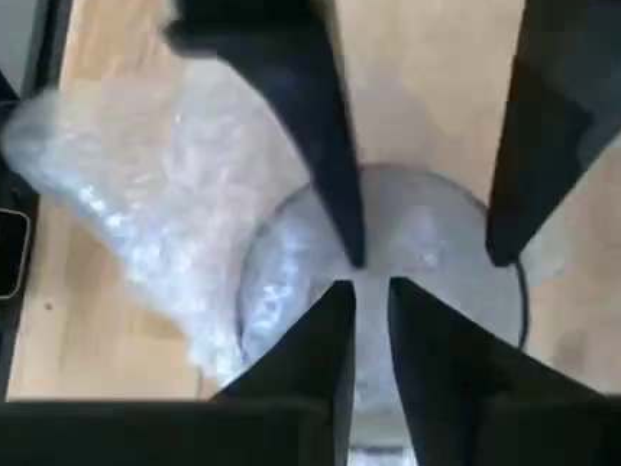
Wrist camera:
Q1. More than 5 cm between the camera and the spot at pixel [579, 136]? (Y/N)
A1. Y

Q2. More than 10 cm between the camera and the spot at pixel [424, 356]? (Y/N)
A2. N

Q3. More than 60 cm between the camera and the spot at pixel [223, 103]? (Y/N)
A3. N

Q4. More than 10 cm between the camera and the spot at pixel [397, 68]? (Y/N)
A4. Y

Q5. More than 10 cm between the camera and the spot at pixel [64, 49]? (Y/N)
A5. Y

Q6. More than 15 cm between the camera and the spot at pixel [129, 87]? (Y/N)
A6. Y

